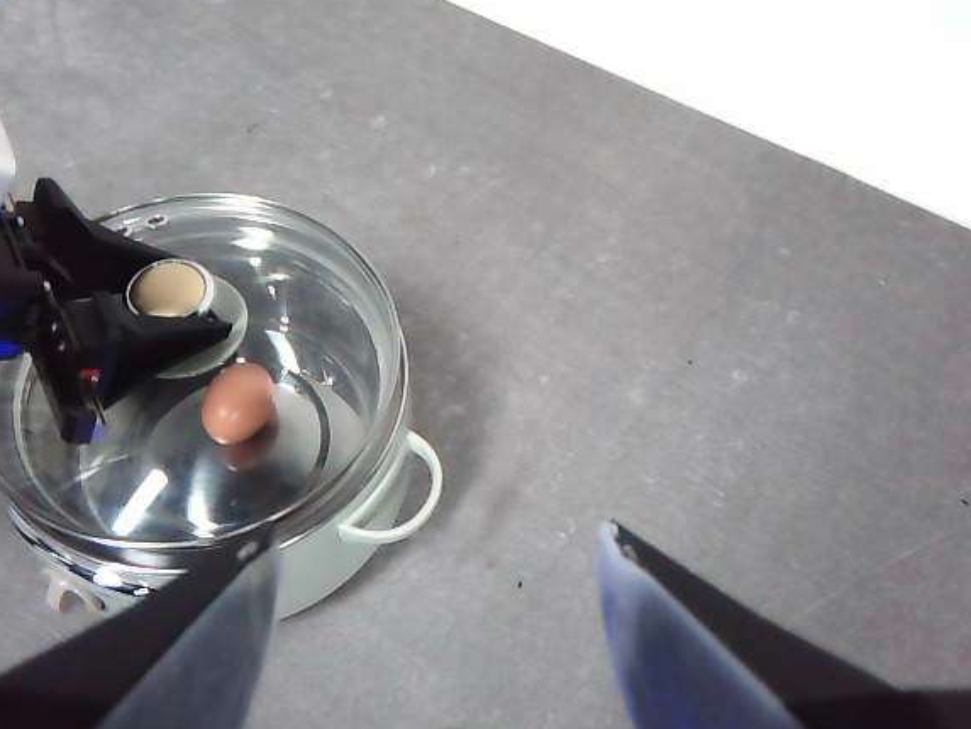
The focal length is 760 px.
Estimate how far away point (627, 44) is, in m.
0.764
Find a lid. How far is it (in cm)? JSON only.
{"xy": [310, 311], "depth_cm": 50.7}
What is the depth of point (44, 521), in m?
0.393
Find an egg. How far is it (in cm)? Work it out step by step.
Pixel: (238, 402)
Edge pixels: (235, 363), (240, 441)
Apparent span = √((240 − 235)² + (441 − 363)²) = 78 px
Actual span ≈ 5.1 cm
Depth = focal length × actual span / apparent span = 760 × 5.1 / 78 = 49.7 cm
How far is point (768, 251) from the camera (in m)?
0.685
